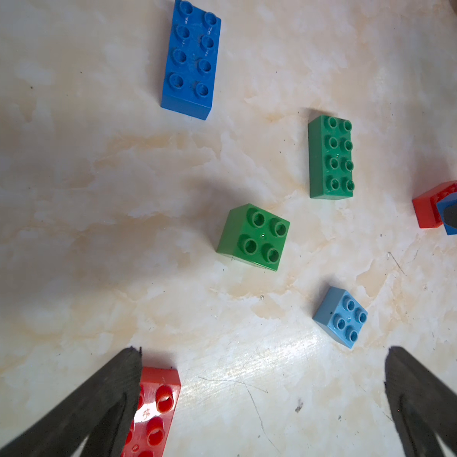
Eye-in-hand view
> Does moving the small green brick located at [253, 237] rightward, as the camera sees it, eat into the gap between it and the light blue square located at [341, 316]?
yes
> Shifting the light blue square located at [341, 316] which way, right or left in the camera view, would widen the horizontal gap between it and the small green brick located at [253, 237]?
right
